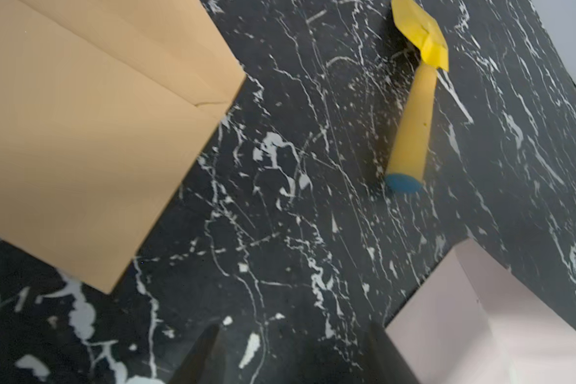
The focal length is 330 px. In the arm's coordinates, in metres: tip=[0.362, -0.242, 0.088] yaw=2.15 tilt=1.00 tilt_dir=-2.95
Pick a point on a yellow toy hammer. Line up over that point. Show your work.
Yellow toy hammer: pixel (415, 23)
Going straight down, the gripper lands at: (215, 329)
Gap right in the image ≈ 0.140 m
Gap up in the image ≈ 0.218 m
Image right, in the arm's axes = (cos(yaw), sin(yaw)) = (cos(2.15), sin(2.15)) = (-0.547, 0.837)
Image up, in the arm's axes = (-sin(yaw), cos(yaw)) = (-0.837, -0.547)
Move = gap right × image right + gap up × image up = 0.140 × (-0.547, 0.837) + 0.218 × (-0.837, -0.547) = (-0.259, -0.002) m
New position = tip + move = (0.362, -0.242) + (-0.259, -0.002) = (0.103, -0.244) m
Length of the move = √((-0.259)² + (-0.002)²) = 0.259 m
Lined up to begin with (within 0.02 m)? 0.259 ≥ 0.02, so no
